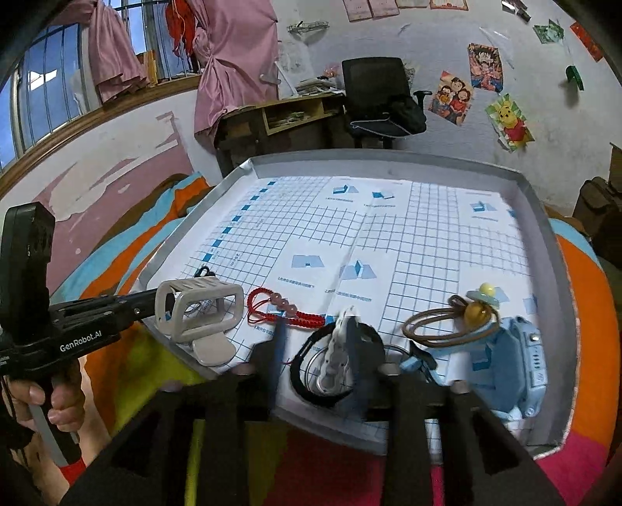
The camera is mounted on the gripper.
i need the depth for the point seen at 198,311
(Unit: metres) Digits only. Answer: 0.153
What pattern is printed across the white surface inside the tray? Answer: A grid of blue lines
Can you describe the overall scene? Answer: A grey-rimmed tray with a white, printed lining holds several small items, including a red beaded loop, coiled bands and a light blue object. It rests on a brightly coloured striped cloth in a room with pink curtains, a desk and a black office chair. A hand holds a black gripping device on the left, and pictures hang on the far wall.
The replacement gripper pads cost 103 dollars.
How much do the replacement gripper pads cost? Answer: 103 dollars
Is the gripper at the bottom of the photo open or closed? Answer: Open
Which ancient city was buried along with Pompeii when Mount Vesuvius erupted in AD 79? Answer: Herculaneum was also buried by the eruption of Mount Vesuvius.
